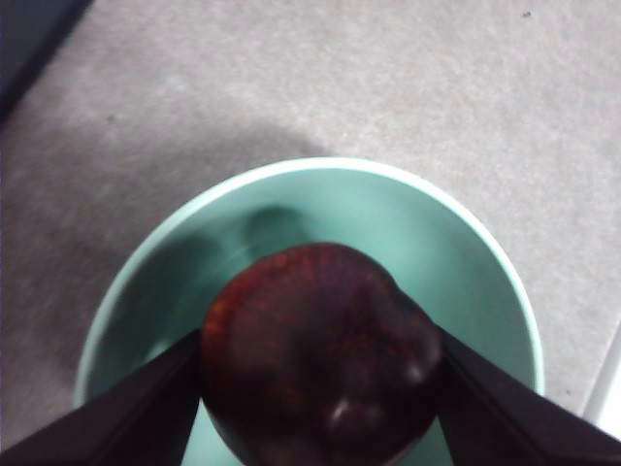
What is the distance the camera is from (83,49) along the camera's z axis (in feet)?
0.529

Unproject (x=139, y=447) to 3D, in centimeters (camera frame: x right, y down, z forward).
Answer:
(-3.4, 4.1, 8.4)

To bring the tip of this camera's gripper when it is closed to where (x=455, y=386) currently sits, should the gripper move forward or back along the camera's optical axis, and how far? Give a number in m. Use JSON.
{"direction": "back", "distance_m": 0.025}

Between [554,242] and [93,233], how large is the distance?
0.192 metres

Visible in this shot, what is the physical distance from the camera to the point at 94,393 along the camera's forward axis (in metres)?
0.105

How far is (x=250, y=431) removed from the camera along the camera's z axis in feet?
0.277

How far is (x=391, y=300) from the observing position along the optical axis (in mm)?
95

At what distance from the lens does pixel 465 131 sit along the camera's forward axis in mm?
194

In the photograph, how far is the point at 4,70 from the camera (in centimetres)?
15.0

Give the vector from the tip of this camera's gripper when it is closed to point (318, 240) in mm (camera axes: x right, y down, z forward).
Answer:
(-1, -27, 44)

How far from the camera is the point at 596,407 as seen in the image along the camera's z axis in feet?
0.667

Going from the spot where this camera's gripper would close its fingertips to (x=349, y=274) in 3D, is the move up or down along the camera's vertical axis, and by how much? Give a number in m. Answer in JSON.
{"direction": "up", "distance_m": 0.021}

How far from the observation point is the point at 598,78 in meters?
0.210

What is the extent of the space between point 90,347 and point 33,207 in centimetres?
7.8

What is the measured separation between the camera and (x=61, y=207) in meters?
0.157

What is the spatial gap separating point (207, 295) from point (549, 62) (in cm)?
18.5

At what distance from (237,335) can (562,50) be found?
0.673 ft

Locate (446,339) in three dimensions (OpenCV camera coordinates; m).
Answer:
(0.032, 0.026, 0.109)

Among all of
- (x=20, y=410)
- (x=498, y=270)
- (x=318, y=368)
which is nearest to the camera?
(x=318, y=368)

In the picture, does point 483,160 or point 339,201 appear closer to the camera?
point 339,201

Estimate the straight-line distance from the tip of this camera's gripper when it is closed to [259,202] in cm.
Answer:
4.6

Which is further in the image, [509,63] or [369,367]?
[509,63]

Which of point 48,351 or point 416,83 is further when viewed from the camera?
point 416,83

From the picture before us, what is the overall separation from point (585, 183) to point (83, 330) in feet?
0.723

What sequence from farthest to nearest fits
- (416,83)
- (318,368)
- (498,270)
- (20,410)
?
(416,83)
(20,410)
(498,270)
(318,368)

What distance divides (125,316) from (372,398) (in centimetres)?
7.0

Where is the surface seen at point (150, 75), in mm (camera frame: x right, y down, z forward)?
(-63, -59, 166)
